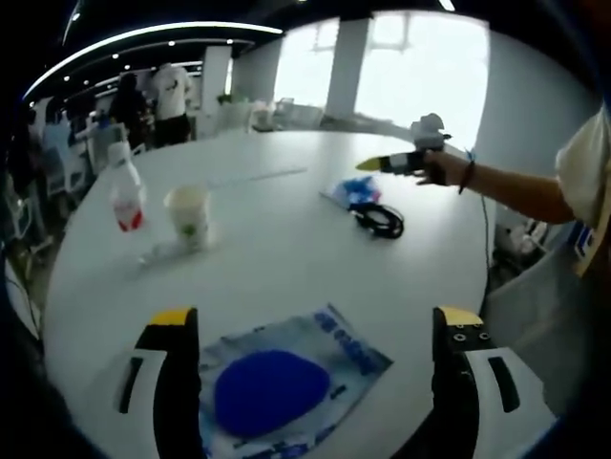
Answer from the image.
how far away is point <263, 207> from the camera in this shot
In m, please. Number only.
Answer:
0.387
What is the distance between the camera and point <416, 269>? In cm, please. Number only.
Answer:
29.8
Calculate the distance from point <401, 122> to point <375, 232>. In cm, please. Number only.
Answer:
234.0
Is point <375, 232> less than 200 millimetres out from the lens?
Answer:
No.
